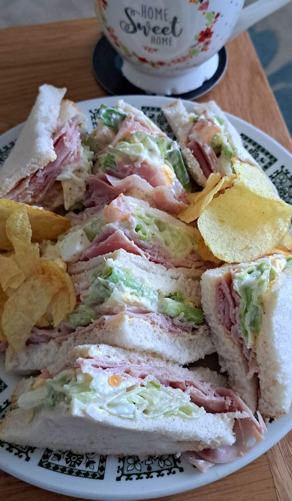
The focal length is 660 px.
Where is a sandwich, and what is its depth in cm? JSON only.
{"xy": [124, 313], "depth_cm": 37.6}
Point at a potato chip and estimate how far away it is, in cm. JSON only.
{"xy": [23, 242], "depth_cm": 41.5}
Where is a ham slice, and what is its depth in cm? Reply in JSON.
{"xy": [197, 396], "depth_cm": 37.7}
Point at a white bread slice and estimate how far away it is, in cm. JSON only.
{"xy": [115, 337], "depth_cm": 37.3}
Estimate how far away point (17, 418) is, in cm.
37.8
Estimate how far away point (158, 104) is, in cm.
50.3
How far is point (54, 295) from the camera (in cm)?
40.3
